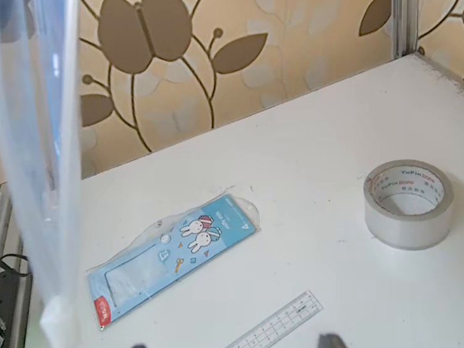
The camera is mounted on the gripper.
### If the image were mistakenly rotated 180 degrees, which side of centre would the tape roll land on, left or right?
left

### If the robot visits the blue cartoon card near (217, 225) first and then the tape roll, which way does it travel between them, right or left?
right

